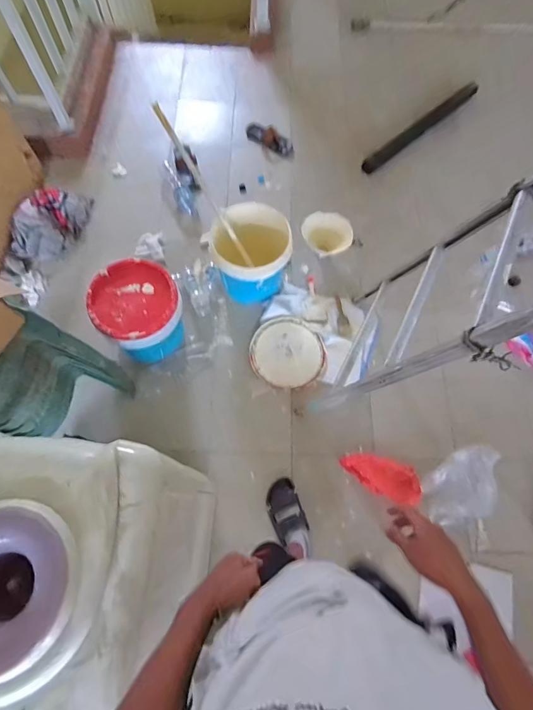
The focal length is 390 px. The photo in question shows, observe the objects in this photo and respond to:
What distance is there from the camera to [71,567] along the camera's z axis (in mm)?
450

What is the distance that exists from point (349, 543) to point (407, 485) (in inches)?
10.54

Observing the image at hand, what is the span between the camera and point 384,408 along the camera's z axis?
141.5cm

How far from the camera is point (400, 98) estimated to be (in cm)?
190.8

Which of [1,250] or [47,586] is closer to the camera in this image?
[47,586]

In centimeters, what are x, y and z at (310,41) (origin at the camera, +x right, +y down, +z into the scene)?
(23.2, -167.3, 202.7)

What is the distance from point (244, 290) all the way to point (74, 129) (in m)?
1.110

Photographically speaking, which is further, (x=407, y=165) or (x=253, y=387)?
(x=407, y=165)

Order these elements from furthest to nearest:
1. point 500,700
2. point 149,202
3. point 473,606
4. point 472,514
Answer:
point 149,202 > point 472,514 > point 473,606 > point 500,700

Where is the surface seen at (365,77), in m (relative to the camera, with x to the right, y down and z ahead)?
(0.526, -1.476, 2.030)

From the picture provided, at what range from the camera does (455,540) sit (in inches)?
50.70

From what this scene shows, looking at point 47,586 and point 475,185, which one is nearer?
point 47,586

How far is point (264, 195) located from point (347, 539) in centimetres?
142.7

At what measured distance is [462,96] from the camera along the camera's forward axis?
1.944 metres

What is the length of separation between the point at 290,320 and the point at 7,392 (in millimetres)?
977

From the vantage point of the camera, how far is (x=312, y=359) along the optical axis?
1490 millimetres

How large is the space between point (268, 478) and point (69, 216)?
4.288ft

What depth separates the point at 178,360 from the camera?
1455 millimetres

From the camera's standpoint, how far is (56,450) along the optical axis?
1.675 feet

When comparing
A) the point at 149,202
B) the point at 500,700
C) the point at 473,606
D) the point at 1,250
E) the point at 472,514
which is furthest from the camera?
the point at 149,202

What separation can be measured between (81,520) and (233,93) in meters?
2.049

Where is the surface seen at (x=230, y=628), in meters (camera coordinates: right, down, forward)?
(-0.045, 0.332, 0.488)

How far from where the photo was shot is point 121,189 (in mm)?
1708
